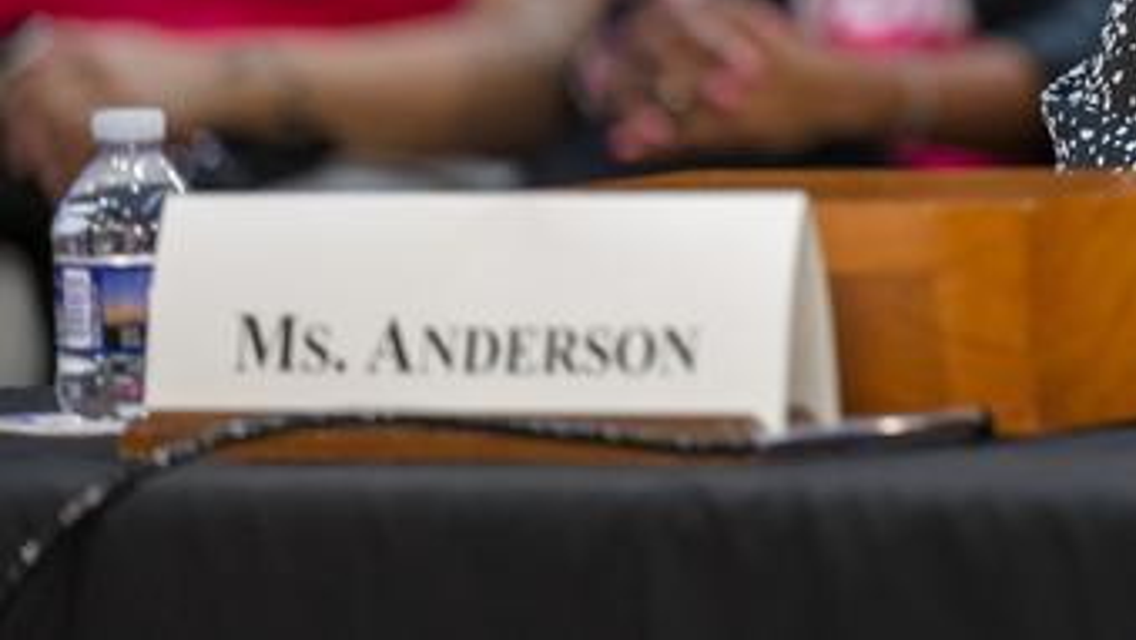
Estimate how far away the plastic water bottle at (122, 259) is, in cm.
443.4
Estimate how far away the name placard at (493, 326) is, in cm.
353.5
